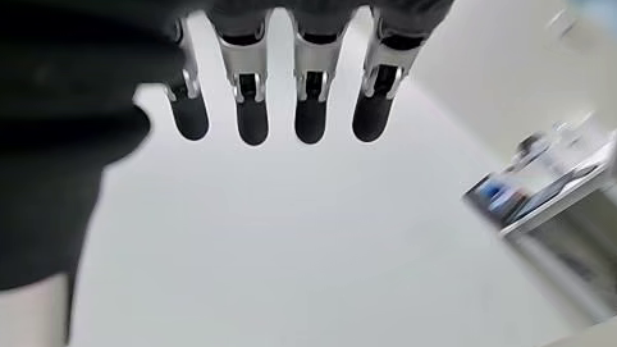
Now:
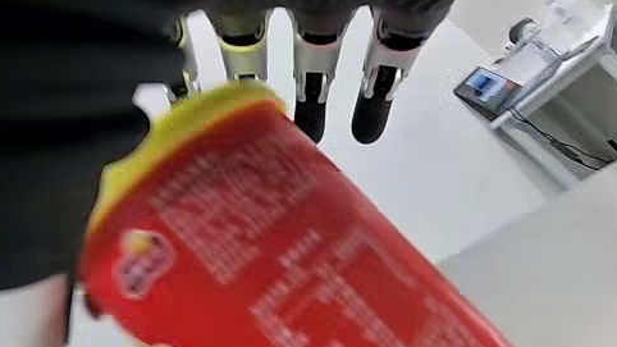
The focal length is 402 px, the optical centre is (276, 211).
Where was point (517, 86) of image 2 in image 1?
[526, 198]
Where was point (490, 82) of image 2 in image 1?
[499, 192]
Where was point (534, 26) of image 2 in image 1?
[541, 144]
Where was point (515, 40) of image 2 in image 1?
[524, 153]
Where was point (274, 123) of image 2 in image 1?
moved
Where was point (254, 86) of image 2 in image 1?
moved
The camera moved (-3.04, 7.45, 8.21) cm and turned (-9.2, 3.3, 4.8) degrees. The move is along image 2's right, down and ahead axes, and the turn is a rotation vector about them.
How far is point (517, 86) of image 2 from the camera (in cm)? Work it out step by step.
Same point in image 1: (526, 198)
Lens distortion: small
With the camera's turn undone = (526, 198) rotated by (9.2, -3.3, -4.8) degrees = (495, 114)
Parallax in y = 114 - 86 = 28 px
Pixels from centre = 114 - 211 = -97 px
Depth = (focal length * move down - pixels from centre * move ahead) / parallax = (402 * 7.45 - (-97) * 8.21) / 28 = (2994.9 - (-796.37)) / 28 = 3791.27 / 28 = 135.4 cm
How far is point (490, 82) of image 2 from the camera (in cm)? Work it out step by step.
Same point in image 1: (499, 192)
Lens distortion: small
With the camera's turn undone = (499, 192) rotated by (9.2, -3.3, -4.8) degrees = (470, 110)
Parallax in y = 110 - 82 = 28 px
Pixels from centre = 110 - 211 = -101 px
Depth = (focal length * move down - pixels from centre * move ahead) / parallax = (402 * 7.45 - (-101) * 8.21) / 28 = (2994.9 - (-829.21)) / 28 = 3824.11 / 28 = 136.6 cm
